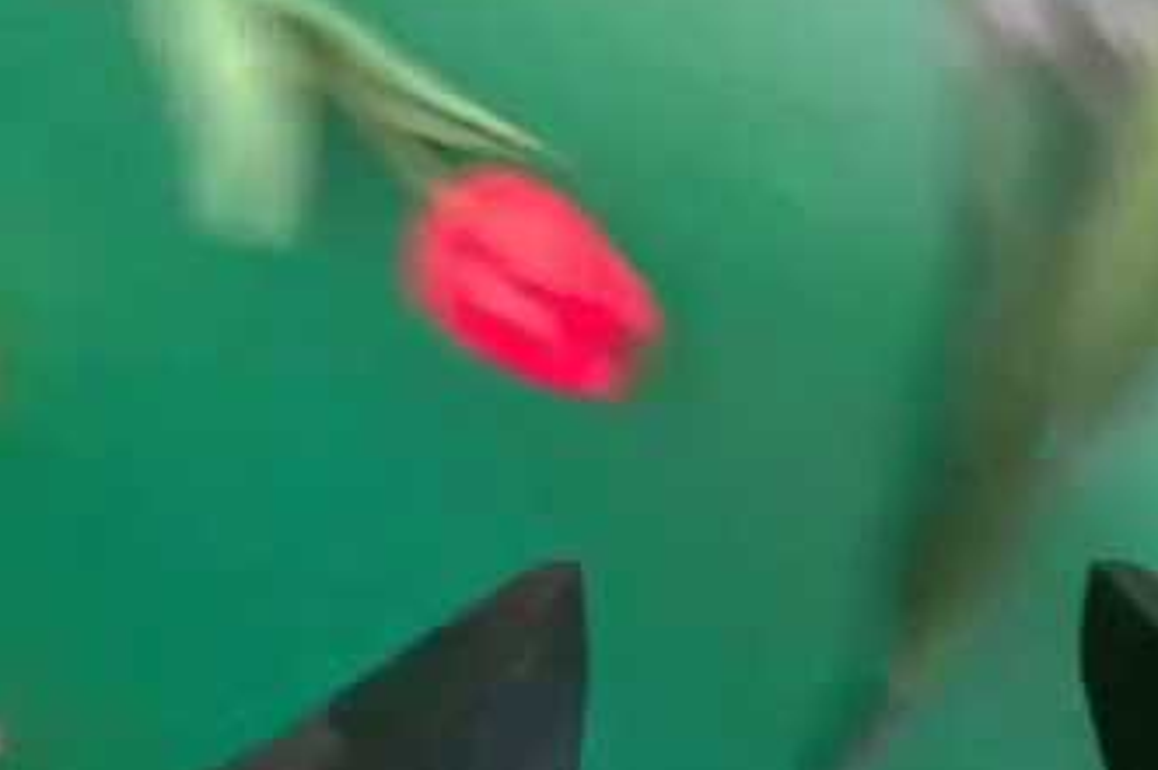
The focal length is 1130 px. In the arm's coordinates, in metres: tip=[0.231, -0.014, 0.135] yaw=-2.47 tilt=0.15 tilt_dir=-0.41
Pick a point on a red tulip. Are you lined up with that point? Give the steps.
Red tulip: at (523, 278)
Where the gripper would land: (833, 370)
Error right in the image ≈ -0.059 m
Error up in the image ≈ 0.021 m
Image right, in the arm's axes = (cos(yaw), sin(yaw)) = (cos(-2.47), sin(-2.47)) = (-0.783, -0.622)
Image up, in the arm's axes = (-sin(yaw), cos(yaw)) = (0.622, -0.783)
Move = error right · image right + error up · image up = -0.059 · (-0.783, -0.622) + 0.021 · (0.622, -0.783) = (0.059, 0.020) m
Target = tip + move = (0.231, -0.014) + (0.059, 0.020) = (0.290, 0.006) m
Length of the move = √(0.059² + 0.020²) = 0.062 m
Lined up (within 0.02 m)? 0.062 ≥ 0.02, so no
